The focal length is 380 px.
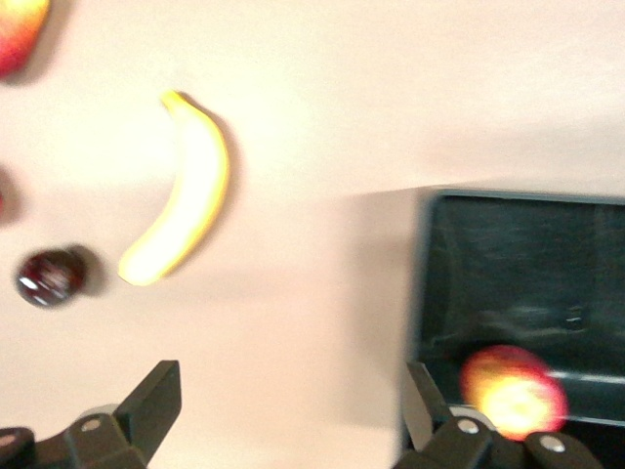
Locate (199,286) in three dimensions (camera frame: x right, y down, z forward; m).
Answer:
(-0.121, 0.050, 0.395)

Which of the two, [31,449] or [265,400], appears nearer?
[31,449]

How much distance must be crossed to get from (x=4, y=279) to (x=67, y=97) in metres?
0.227

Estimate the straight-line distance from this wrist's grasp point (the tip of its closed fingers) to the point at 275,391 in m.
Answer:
0.273

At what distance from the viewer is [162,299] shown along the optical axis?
15.95 inches

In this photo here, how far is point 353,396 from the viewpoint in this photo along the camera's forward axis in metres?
0.401

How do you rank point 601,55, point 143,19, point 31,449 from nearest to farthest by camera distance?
point 31,449 < point 601,55 < point 143,19

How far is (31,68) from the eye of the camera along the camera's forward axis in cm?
36.2

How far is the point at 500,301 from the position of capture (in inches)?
13.82

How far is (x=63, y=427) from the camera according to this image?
1.555ft

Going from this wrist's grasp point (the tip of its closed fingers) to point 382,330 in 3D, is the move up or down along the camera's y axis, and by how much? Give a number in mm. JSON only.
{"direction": "down", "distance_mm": 30}

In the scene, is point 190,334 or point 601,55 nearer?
point 601,55

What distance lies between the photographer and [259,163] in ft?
1.157

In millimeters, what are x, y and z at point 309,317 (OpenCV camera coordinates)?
(-7, 80, 385)

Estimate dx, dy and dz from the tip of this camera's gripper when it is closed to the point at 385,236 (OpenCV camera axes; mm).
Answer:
(75, -64, 189)

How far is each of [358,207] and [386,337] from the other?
0.134 m

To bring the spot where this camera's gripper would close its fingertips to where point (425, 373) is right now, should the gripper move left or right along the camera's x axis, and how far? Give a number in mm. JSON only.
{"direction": "right", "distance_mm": 50}

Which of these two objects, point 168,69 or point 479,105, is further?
point 168,69

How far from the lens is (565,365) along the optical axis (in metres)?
0.357

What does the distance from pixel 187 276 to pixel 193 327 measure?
0.195 feet

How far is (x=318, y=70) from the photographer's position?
1.066 feet

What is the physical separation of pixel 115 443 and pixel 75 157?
1.206 feet

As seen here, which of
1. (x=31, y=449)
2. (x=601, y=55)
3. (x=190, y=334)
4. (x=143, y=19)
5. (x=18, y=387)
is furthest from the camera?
(x=18, y=387)

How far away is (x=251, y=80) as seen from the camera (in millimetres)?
335

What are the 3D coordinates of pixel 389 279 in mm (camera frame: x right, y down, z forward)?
(70, 39, 363)

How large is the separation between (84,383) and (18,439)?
16.80 inches

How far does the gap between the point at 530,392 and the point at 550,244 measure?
0.416 ft
